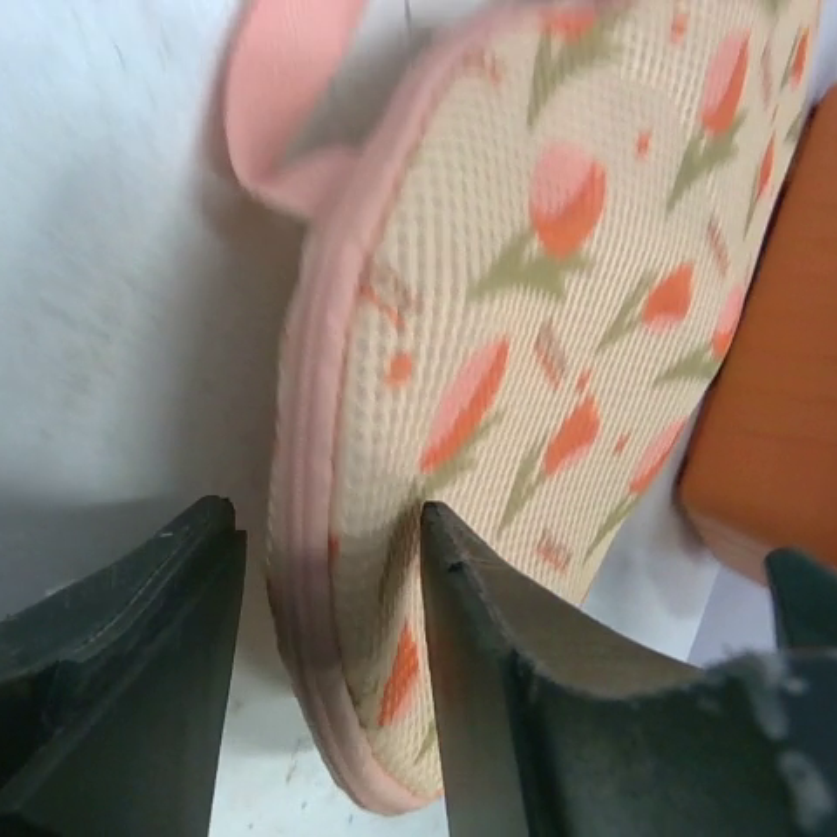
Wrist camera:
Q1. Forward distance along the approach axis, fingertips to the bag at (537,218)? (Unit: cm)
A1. Ignoring sideways offset, the bag at (537,218) is ahead of the fingertips along the tool axis by 4.2 centimetres.

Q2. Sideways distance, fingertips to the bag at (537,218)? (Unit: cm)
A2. Measured left/right from the fingertips, the bag at (537,218) sits 4.1 centimetres to the right.

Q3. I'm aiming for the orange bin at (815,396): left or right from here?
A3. To bring the tool in line with the orange bin at (815,396), nudge it right.

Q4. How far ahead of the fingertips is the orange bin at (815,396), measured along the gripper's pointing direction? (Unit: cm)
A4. The forward offset of the orange bin at (815,396) from the gripper's fingertips along the gripper's pointing direction is 20.5 centimetres.

